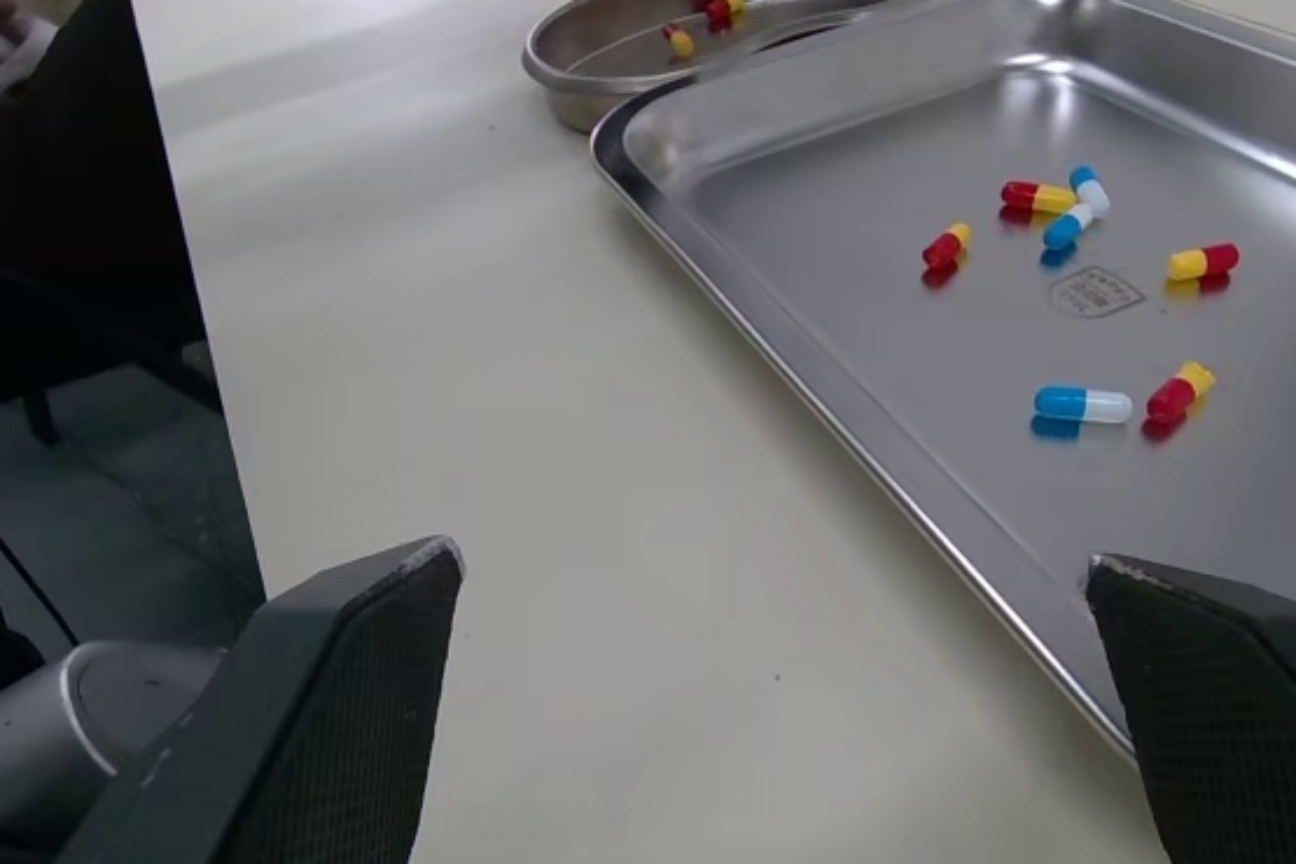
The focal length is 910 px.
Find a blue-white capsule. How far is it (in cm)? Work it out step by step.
Location: (1061, 402)
Edges: (1035, 400), (1130, 408)
Apparent span = √((1130 - 1035)² + (408 - 400)²) = 95 px
Physical span ≈ 2.2 cm
Distance from the camera = focal length × physical span / apparent span = 910 × 2.2 / 95 = 21.1 cm
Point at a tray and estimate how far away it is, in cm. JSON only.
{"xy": [795, 176], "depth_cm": 31.3}
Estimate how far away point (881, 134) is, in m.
0.327
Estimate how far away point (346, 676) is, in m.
0.071
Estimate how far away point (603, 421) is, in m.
0.242
